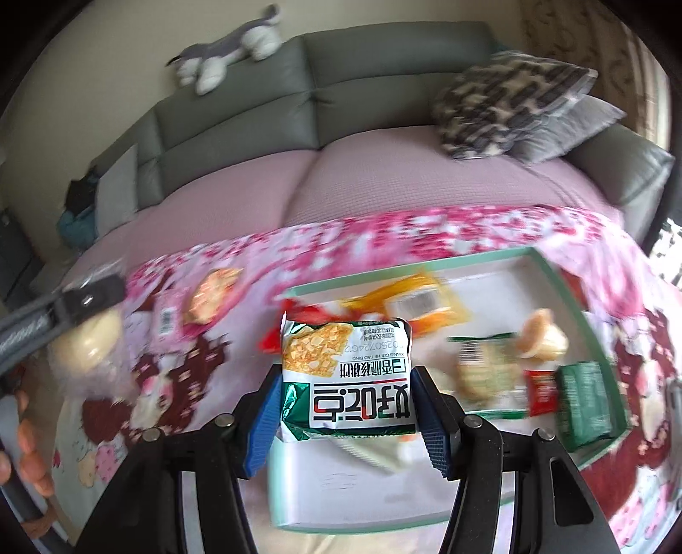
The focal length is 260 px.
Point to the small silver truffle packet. Small silver truffle packet not found.
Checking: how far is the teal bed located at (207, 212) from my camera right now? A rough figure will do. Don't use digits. Not in this picture.
what depth is point (157, 330) at
A rough figure will do. Don't use digits. Twenty-eight centimetres.
